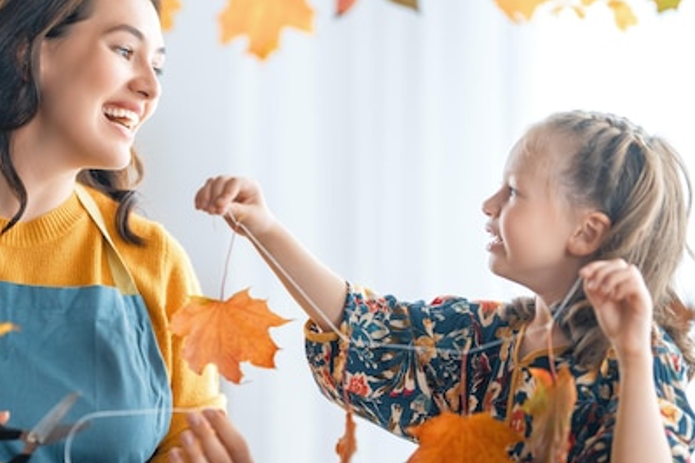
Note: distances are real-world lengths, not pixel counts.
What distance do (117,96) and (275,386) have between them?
1.31 metres

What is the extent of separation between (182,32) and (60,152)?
129 centimetres

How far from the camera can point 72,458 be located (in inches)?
67.3

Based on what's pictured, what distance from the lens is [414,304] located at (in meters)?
1.74

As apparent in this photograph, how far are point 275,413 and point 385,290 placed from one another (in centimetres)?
35

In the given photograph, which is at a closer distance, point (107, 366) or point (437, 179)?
point (107, 366)

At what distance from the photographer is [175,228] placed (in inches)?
119

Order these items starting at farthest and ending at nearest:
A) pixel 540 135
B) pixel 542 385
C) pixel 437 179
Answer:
1. pixel 437 179
2. pixel 540 135
3. pixel 542 385

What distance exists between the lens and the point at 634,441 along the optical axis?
4.51 ft

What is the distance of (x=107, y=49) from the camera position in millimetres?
1790

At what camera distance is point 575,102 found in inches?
115

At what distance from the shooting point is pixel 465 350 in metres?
1.68

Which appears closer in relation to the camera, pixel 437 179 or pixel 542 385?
pixel 542 385

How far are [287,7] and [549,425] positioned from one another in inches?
40.4

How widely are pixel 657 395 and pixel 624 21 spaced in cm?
57

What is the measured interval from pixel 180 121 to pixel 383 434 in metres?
0.81

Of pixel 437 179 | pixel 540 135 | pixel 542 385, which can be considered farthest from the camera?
pixel 437 179

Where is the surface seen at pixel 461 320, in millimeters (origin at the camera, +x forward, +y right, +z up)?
(1720, 141, -110)

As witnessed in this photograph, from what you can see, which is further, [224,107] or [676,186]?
[224,107]

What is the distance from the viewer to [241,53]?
304 cm

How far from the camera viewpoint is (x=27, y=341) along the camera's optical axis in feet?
5.57

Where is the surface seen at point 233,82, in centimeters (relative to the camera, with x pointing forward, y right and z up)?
(304, -25, 32)

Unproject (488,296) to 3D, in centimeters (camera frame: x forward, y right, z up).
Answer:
(288, 29, -13)
